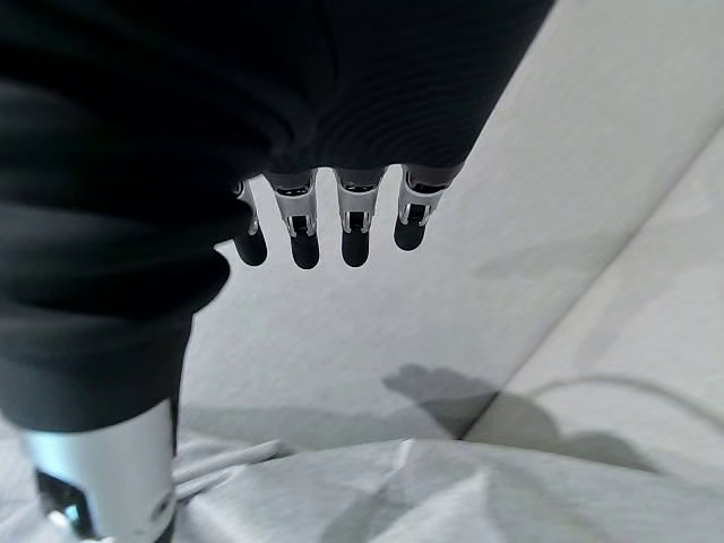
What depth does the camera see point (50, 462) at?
The depth of point (50, 462) is 0.074 m.
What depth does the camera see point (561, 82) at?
The depth of point (561, 82) is 0.281 m.
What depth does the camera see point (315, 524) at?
The depth of point (315, 524) is 0.169 m.
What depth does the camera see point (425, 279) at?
The depth of point (425, 279) is 0.324 m.
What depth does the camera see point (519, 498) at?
The depth of point (519, 498) is 0.173 m.
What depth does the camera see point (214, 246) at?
The depth of point (214, 246) is 0.071 m.
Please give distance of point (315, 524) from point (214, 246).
Point (315, 524) and point (214, 246) sit about 0.155 m from each other.
